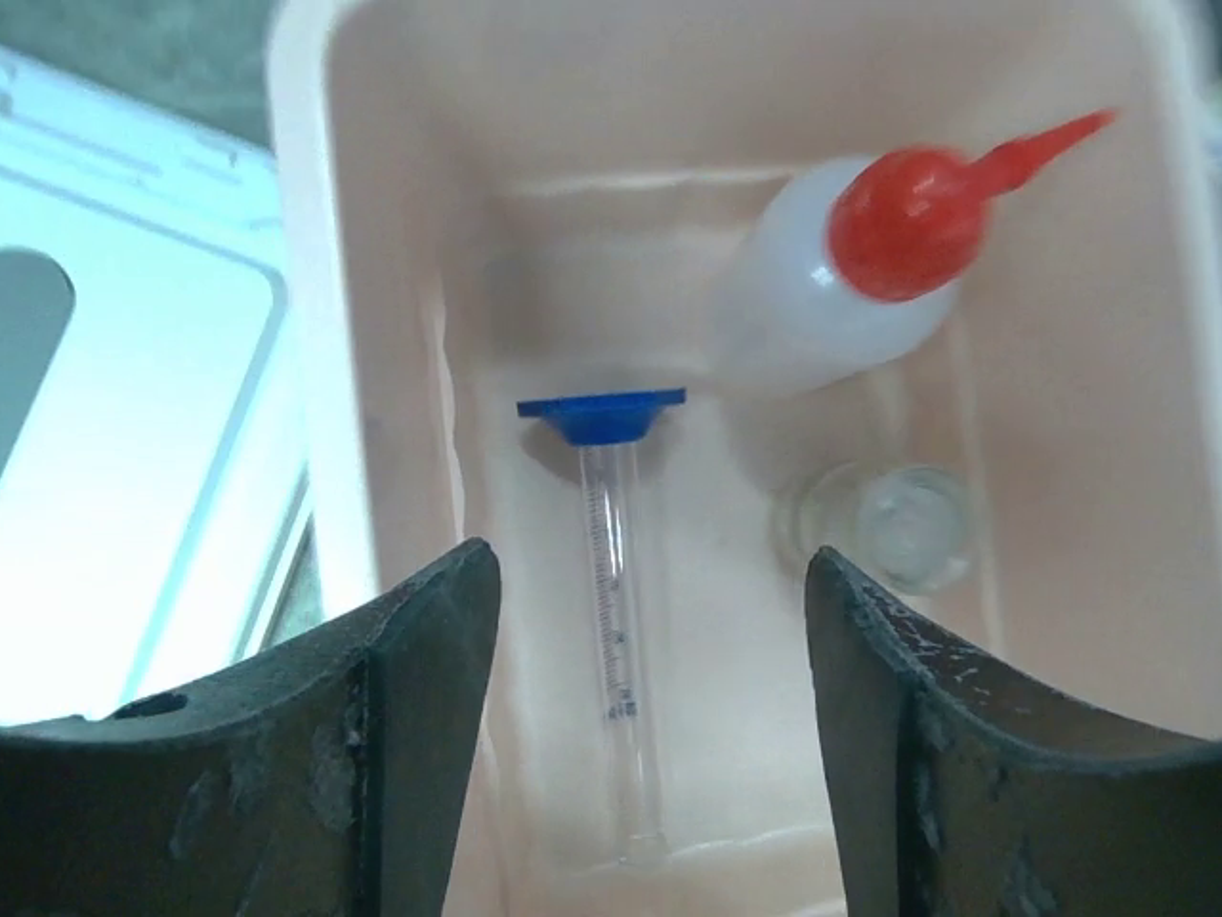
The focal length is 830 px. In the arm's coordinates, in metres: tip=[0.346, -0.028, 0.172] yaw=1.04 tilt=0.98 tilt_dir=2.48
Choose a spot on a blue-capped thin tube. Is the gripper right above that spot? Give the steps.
Blue-capped thin tube: at (611, 575)
Going straight down, the gripper lands at: (581, 541)
Offset right in the picture ≈ 0.012 m
Offset up in the picture ≈ -0.013 m
Picture right, in the arm's axes = (cos(yaw), sin(yaw)) = (cos(1.04), sin(1.04)) = (0.506, 0.862)
Picture up, in the arm's axes = (-sin(yaw), cos(yaw)) = (-0.862, 0.506)
Move = offset right × picture right + offset up × picture up = 0.012 × (0.506, 0.862) + (-0.013) × (-0.862, 0.506) = (0.017, 0.004) m
New position = tip + move = (0.346, -0.028) + (0.017, 0.004) = (0.363, -0.024) m
Distance to move = √(0.017² + 0.004²) = 0.017 m
Lined up (within 0.02 m)? 0.017 < 0.02, so yes
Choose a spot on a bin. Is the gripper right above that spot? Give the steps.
Bin: at (306, 287)
Going straight down, the gripper lands at: (581, 541)
Offset right in the picture ≈ -0.066 m
Offset up in the picture ≈ 0.052 m
Picture right, in the arm's axes = (cos(yaw), sin(yaw)) = (cos(1.04), sin(1.04)) = (0.506, 0.862)
Picture up, in the arm's axes = (-sin(yaw), cos(yaw)) = (-0.862, 0.506)
Move = offset right × picture right + offset up × picture up = -0.066 × (0.506, 0.862) + 0.052 × (-0.862, 0.506) = (-0.078, -0.031) m
New position = tip + move = (0.346, -0.028) + (-0.078, -0.031) = (0.268, -0.059) m
Distance to move = √((-0.078)² + (-0.031)²) = 0.084 m
Lined up (within 0.02 m)? 0.084 ≥ 0.02, so no
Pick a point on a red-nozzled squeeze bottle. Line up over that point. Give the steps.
Red-nozzled squeeze bottle: at (854, 258)
Going straight down, the gripper lands at: (581, 541)
Offset right in the picture ≈ 0.056 m
Offset up in the picture ≈ 0.073 m
Picture right, in the arm's axes = (cos(yaw), sin(yaw)) = (cos(1.04), sin(1.04)) = (0.506, 0.862)
Picture up, in the arm's axes = (-sin(yaw), cos(yaw)) = (-0.862, 0.506)
Move = offset right × picture right + offset up × picture up = 0.056 × (0.506, 0.862) + 0.073 × (-0.862, 0.506) = (-0.035, 0.085) m
New position = tip + move = (0.346, -0.028) + (-0.035, 0.085) = (0.311, 0.057) m
Distance to move = √((-0.035)² + 0.085²) = 0.092 m
Lined up before the move (within 0.02 m)? 0.092 ≥ 0.02, so no
